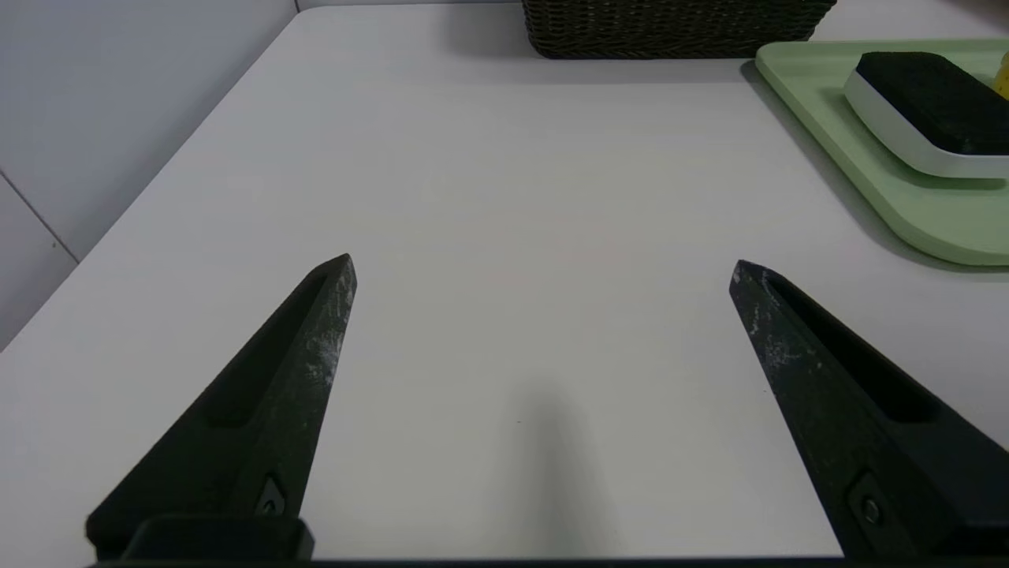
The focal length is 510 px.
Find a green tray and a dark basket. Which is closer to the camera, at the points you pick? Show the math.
Green tray: pixel (943, 214), depth ≈ 27.2 cm
Dark basket: pixel (579, 28), depth ≈ 40.9 cm
Depths: 27.2 < 40.9
Closer: green tray
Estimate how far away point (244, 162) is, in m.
0.327
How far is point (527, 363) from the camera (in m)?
0.210
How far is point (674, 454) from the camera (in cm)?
18.1
